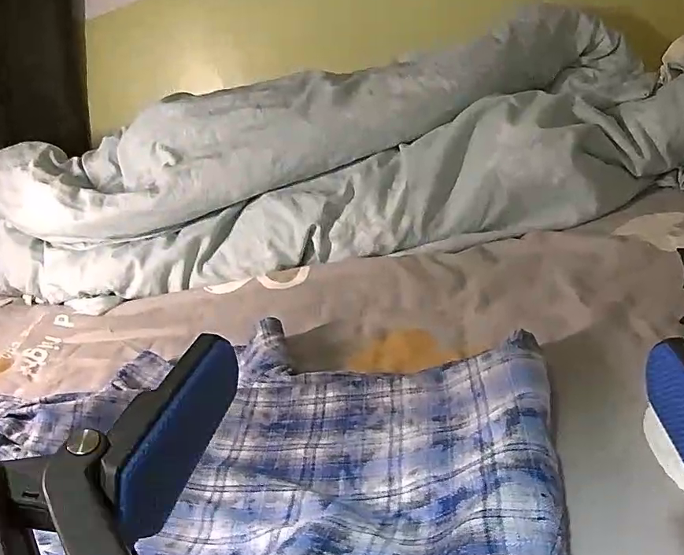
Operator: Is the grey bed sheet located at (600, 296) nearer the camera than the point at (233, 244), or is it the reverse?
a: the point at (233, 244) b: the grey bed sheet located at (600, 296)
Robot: b
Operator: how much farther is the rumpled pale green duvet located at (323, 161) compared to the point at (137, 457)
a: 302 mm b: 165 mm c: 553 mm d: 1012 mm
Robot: c
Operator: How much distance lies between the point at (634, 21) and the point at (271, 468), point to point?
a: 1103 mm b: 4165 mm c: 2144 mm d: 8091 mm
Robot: a
